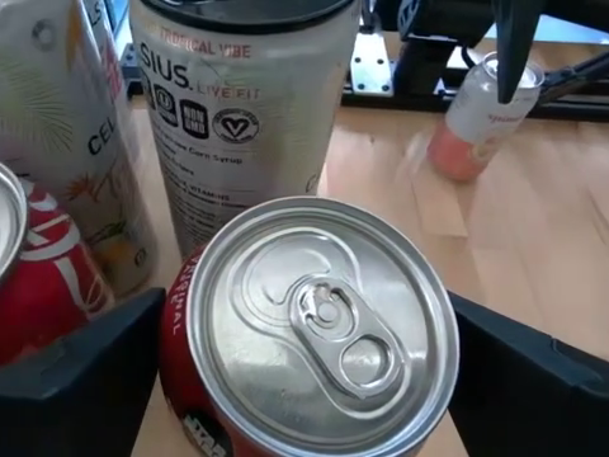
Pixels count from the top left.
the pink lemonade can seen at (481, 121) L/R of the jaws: right
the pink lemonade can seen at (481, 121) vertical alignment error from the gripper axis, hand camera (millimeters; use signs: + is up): +23
